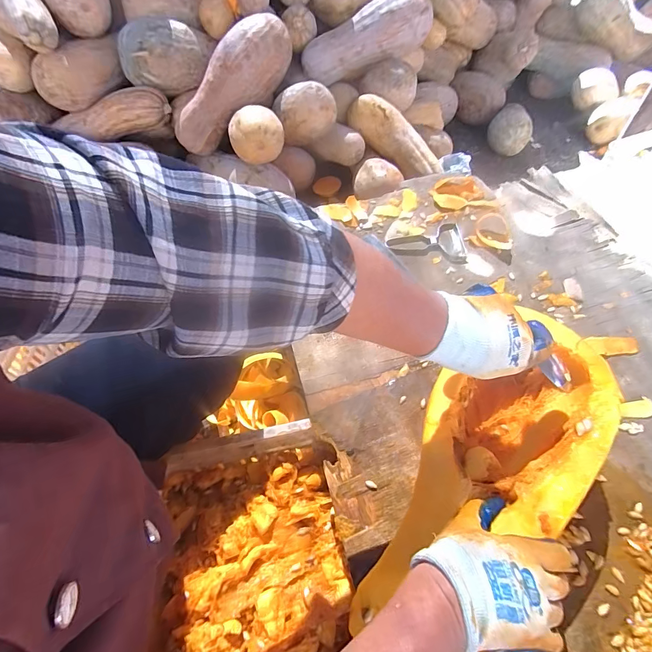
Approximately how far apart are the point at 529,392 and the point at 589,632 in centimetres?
25.1

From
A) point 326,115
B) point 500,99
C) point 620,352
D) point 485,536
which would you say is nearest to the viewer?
point 485,536

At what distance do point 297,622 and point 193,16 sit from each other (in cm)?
161.9

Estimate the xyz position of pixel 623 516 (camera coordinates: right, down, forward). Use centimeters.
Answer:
(35.3, 22.6, 43.5)

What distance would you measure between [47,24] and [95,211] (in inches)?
48.78

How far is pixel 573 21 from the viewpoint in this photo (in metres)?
1.45

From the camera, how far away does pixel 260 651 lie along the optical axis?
0.42m

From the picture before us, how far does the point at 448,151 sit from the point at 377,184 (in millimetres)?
358

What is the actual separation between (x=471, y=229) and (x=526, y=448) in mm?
445

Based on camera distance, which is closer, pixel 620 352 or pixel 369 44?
pixel 620 352

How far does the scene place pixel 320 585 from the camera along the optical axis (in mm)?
467

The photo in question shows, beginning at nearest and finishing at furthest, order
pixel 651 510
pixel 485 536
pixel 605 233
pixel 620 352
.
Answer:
pixel 485 536, pixel 651 510, pixel 620 352, pixel 605 233

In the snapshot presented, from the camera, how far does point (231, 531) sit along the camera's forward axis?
48.9 cm

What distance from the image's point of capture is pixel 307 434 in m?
0.54

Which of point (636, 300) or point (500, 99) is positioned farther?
point (500, 99)

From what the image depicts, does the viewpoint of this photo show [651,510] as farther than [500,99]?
No

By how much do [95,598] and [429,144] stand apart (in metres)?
1.40

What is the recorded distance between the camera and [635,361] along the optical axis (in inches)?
21.24

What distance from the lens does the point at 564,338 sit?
17.52 inches

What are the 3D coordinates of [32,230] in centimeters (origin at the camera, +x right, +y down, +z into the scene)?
(-11.3, -3.6, 14.0)

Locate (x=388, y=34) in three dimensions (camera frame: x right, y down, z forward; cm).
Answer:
(19.7, -91.8, 114.9)

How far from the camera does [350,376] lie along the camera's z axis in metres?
0.56

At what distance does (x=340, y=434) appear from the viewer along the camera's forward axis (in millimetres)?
516
